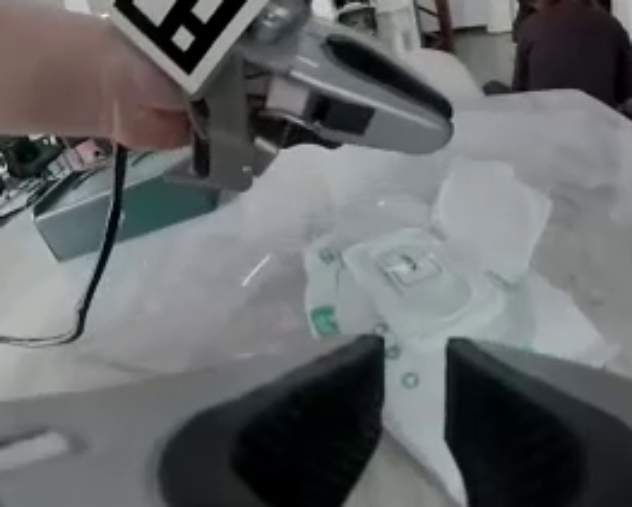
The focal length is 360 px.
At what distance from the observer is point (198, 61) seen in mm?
149

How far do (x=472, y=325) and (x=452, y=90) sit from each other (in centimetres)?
65.1

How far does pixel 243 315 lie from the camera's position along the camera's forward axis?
31.0cm

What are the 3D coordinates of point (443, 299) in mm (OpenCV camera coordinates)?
(71, 28, 201)

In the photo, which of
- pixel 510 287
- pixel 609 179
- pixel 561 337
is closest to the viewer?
pixel 561 337

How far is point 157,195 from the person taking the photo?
0.45m

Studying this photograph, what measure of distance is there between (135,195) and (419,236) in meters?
0.37

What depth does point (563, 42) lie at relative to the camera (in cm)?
98.4

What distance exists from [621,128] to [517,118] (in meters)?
0.14

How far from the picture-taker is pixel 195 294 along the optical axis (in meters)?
0.35

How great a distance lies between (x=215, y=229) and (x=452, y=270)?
298mm

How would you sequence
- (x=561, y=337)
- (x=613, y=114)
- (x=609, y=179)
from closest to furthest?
(x=561, y=337), (x=609, y=179), (x=613, y=114)

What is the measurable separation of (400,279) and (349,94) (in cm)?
11.3

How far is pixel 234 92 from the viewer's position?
0.541 feet

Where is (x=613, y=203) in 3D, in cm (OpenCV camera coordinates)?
(25.2, -3.1, 24.2)

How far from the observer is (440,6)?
12.978 ft

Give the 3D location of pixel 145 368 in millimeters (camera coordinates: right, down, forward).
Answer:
(-138, 95, 299)

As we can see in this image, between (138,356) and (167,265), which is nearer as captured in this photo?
(138,356)

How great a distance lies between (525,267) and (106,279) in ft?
1.41

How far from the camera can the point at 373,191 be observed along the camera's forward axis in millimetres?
395

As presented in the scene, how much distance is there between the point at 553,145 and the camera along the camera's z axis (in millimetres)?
342

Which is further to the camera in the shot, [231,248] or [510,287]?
[231,248]
